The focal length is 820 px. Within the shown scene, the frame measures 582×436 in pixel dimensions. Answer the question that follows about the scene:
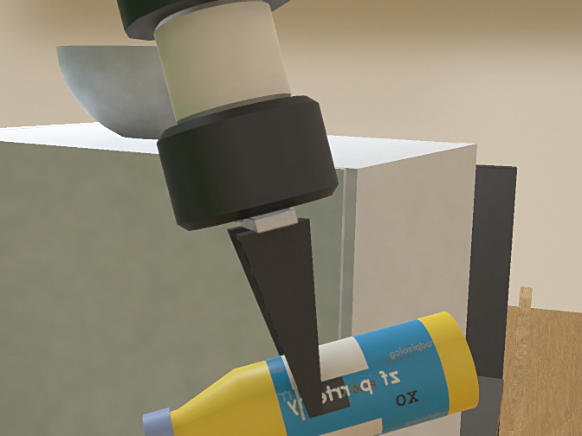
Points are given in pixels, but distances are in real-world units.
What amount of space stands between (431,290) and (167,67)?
13.32 inches

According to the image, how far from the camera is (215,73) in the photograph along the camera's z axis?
367 mm

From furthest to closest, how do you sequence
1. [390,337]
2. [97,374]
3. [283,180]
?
[97,374]
[390,337]
[283,180]

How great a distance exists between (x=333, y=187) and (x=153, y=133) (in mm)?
331

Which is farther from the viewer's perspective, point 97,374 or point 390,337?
point 97,374

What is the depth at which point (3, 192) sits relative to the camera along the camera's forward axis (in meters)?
0.656

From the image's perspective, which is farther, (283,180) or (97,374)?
(97,374)

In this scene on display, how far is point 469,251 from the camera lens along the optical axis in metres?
0.723

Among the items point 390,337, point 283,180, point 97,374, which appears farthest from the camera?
point 97,374

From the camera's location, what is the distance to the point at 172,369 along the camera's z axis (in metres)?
0.594

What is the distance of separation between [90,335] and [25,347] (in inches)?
2.98

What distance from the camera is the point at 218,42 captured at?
36.6cm

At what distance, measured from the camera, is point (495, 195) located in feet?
7.564

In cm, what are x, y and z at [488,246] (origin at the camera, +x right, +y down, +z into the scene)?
(55.8, 8.0, 233.5)

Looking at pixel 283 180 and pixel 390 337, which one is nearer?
pixel 283 180

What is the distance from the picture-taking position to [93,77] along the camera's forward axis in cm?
64.8

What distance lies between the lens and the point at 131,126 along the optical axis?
675 millimetres

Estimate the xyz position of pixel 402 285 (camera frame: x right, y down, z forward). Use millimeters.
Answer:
(80, 48, 589)

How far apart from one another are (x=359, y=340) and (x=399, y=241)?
0.187 metres

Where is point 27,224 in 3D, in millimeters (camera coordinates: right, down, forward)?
(-209, 5, 648)

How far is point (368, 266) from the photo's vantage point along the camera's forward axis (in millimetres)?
532

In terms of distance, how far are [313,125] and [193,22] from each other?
71 mm

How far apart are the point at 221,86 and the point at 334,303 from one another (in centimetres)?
19.8
